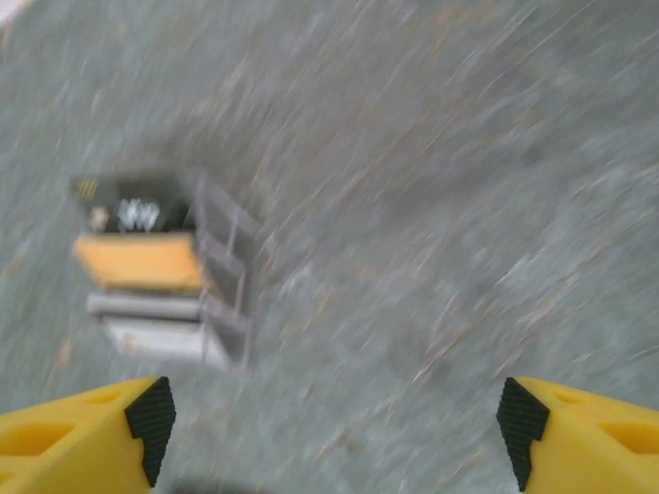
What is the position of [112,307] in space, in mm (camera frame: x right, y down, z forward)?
(-135, 39, 245)

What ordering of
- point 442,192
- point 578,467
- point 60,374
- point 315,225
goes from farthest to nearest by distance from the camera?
point 60,374 → point 315,225 → point 442,192 → point 578,467

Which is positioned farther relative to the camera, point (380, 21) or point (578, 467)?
point (380, 21)

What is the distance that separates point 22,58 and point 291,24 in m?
0.287

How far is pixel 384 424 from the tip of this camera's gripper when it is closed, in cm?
14.7

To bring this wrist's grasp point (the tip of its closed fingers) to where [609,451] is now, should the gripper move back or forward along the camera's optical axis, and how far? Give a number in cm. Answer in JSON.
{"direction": "back", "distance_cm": 3.3}

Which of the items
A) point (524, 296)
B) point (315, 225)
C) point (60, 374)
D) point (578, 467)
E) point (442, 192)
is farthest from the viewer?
point (60, 374)

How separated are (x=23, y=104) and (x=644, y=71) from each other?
1.570ft

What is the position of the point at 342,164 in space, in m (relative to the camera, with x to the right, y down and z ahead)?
(0.005, -0.050, 0.252)

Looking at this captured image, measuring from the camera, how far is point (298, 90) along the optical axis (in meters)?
0.270

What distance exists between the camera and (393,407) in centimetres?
22.2

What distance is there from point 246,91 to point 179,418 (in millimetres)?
230

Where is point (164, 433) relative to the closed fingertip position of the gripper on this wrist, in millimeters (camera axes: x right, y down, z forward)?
(-39, 8, -3)

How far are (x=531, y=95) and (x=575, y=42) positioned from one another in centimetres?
3.5

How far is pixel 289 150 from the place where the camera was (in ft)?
0.874

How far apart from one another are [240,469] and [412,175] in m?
0.209

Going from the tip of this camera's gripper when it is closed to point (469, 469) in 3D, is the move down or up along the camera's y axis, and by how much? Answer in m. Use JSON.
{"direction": "down", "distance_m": 0.081}

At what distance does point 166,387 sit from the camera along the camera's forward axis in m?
0.092

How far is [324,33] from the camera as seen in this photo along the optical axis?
0.269 meters

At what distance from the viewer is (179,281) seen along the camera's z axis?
228mm

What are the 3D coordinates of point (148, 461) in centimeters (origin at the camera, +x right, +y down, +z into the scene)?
(-3.9, 4.6, 8.4)

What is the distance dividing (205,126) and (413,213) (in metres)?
0.167

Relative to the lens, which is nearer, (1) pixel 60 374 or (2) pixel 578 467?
(2) pixel 578 467

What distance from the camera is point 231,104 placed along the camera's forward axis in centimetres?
28.8

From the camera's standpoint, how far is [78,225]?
0.324 metres

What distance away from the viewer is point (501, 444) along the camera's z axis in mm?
202

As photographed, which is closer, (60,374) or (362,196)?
(362,196)
